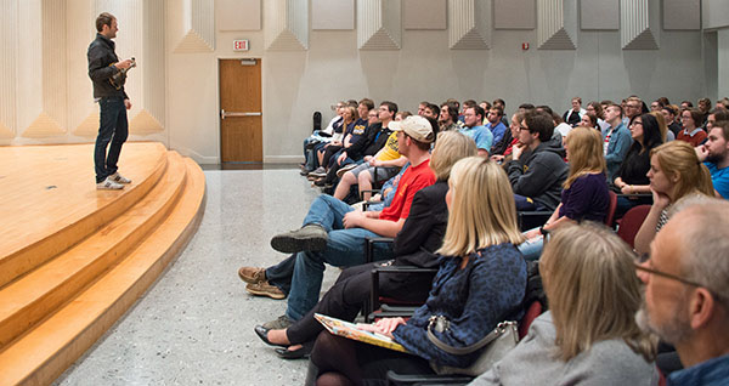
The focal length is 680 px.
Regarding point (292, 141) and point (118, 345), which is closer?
point (118, 345)

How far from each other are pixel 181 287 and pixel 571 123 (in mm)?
9370

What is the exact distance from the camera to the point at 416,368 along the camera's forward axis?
2277 mm

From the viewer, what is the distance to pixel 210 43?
13.1m

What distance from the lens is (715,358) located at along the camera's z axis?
1100mm

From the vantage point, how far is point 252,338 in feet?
11.7

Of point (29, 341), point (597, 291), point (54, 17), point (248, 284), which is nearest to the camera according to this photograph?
point (597, 291)

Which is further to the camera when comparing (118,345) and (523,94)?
(523,94)

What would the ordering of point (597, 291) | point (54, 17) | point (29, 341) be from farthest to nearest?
point (54, 17) > point (29, 341) > point (597, 291)

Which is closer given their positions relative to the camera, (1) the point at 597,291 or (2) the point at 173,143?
(1) the point at 597,291

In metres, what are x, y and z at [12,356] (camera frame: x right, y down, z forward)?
(-1.48, 0.69, 2.85)

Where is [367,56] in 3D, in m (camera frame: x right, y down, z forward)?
(0.06, -2.70, 13.42)

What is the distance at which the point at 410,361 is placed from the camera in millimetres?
2309

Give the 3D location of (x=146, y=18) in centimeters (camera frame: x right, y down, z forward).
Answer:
(-410, -328, 1279)

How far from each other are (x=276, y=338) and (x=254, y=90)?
10.7m

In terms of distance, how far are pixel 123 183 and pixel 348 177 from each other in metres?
2.13

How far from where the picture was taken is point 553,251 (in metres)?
1.57

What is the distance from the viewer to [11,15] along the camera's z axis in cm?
1166

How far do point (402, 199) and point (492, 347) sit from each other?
1.67 meters

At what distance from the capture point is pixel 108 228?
496 centimetres

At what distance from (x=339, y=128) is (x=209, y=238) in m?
5.06

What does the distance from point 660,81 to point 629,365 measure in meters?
13.7

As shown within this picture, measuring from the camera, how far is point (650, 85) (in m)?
13.8
